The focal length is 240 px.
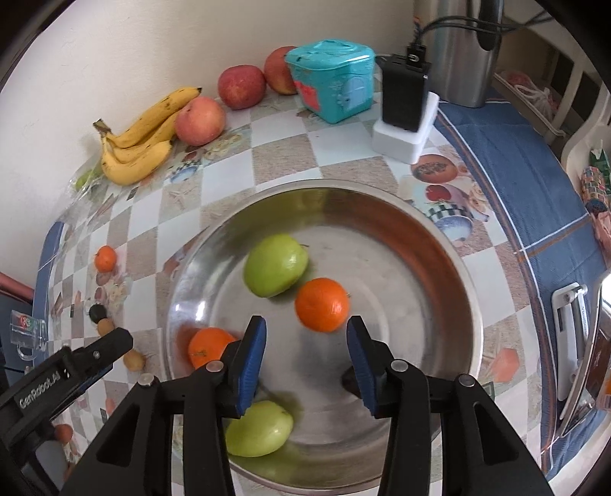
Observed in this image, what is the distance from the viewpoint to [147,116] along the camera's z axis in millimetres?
250

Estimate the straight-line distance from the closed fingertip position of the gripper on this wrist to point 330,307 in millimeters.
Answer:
21

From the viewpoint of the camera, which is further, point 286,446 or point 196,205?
point 196,205

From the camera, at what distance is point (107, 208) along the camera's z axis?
29.5 cm

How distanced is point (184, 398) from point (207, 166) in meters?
0.26

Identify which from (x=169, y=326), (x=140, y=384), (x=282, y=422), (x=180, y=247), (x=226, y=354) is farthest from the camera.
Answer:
(x=180, y=247)

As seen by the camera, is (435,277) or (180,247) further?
(180,247)

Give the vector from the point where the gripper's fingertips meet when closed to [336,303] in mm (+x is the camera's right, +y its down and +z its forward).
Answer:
(18, -11, 12)

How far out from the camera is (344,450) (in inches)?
5.05

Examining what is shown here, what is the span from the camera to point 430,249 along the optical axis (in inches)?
5.66

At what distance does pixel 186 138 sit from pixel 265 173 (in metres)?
0.14

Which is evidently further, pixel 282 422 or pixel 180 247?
pixel 180 247

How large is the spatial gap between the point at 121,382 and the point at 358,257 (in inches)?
11.71

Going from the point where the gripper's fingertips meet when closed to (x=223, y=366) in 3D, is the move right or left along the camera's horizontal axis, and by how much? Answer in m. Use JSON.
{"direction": "left", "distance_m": 0.031}

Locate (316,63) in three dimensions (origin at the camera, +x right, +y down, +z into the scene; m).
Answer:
(0.012, -0.187, 0.161)

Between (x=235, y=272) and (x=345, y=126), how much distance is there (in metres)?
0.20

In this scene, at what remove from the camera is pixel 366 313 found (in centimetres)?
16.3

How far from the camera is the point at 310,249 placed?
0.615 feet

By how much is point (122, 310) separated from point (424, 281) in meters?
0.32

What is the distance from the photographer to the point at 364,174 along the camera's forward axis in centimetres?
20.2

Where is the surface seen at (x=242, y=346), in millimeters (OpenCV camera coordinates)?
(-25, 35, 90)

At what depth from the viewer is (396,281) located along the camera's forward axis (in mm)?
164

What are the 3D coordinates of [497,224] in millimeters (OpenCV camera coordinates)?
(176, -35, 158)

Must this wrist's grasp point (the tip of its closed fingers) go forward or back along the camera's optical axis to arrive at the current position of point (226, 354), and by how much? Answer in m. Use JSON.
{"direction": "back", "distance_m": 0.042}

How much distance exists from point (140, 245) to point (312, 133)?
0.25m

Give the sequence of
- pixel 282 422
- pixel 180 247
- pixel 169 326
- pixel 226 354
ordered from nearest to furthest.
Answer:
pixel 226 354 → pixel 282 422 → pixel 169 326 → pixel 180 247

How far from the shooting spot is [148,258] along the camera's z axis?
0.23 metres
